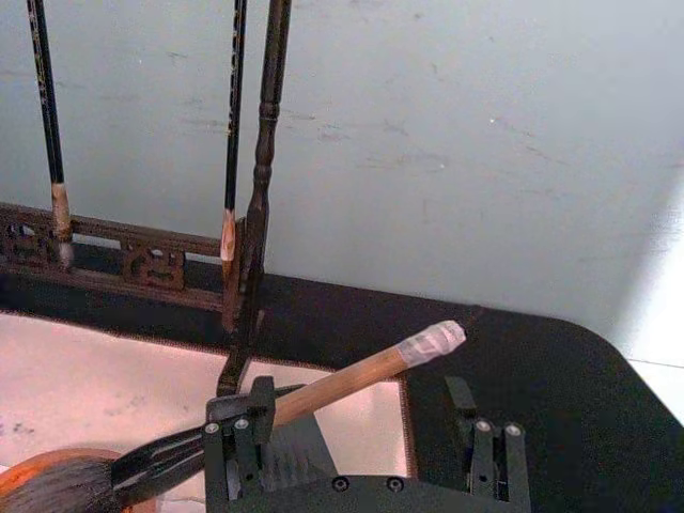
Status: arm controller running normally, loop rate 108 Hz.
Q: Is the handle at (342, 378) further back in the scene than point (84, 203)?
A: No.
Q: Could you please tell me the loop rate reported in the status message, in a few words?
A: 108 Hz
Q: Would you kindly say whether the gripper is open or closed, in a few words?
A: The gripper is open.
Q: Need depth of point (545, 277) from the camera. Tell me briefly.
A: 0.479 m or so.
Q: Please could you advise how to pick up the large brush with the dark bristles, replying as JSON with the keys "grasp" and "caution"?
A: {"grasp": "hold it firmly by the wooden handle", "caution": "avoid squashing the bristles or knocking the nearby rack"}
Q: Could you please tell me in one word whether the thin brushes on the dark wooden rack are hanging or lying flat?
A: Hanging
